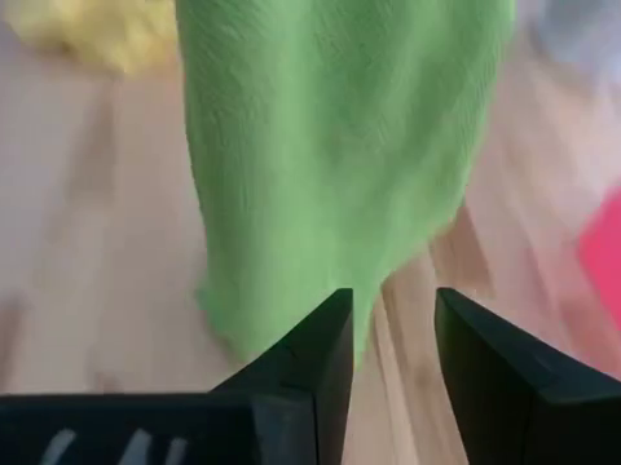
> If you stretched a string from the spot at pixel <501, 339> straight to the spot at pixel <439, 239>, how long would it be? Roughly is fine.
Roughly 26cm.
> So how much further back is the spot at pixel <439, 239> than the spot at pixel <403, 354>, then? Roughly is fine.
Around 5cm, I think.
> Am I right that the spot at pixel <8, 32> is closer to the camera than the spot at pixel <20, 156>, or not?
no
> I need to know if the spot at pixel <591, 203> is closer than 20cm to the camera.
no
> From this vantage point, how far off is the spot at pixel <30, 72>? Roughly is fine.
About 38cm.
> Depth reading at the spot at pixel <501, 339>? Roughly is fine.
Close to 7cm.
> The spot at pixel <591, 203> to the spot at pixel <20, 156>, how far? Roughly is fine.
I get 47cm.
